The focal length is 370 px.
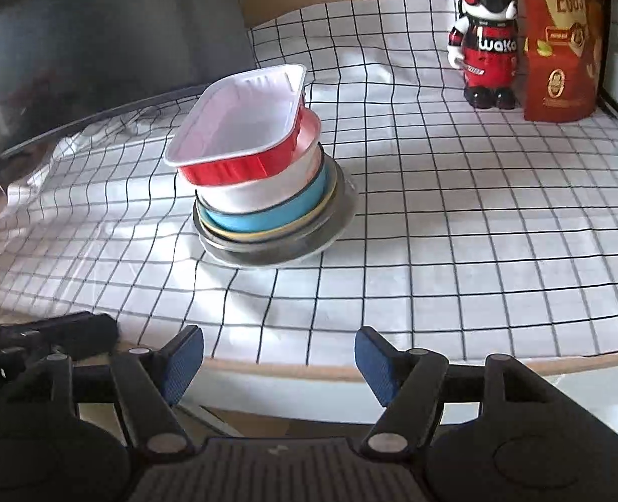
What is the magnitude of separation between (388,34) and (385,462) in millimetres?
706

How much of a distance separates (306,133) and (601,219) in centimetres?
38.1

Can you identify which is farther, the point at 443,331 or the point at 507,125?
the point at 507,125

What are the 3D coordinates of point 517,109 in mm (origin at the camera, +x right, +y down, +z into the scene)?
(362, -237, 541)

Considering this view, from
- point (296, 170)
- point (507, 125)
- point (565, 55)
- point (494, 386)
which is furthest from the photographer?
point (507, 125)

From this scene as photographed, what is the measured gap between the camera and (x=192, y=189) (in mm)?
515

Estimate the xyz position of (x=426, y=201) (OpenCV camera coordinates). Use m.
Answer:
(0.144, -0.060, 0.442)

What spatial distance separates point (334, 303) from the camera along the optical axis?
1.228 feet

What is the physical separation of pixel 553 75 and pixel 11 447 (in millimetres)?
657

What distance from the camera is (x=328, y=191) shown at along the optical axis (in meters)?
0.365

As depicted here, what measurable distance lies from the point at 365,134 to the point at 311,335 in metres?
0.338

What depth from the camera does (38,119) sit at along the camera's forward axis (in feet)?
2.107

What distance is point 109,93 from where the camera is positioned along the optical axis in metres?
0.595

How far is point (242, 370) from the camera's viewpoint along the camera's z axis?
0.346 m

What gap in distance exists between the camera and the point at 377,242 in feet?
1.362

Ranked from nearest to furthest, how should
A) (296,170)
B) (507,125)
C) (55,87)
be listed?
(296,170) < (507,125) < (55,87)

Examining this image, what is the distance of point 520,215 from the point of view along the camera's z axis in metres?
0.400

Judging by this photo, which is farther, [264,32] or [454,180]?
[264,32]

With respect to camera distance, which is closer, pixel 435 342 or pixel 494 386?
pixel 494 386

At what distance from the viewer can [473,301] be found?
34.4 centimetres

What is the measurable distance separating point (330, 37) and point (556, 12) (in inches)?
15.65

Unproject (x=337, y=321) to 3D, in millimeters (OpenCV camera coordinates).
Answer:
(28, 68, 361)

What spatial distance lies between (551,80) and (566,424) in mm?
591
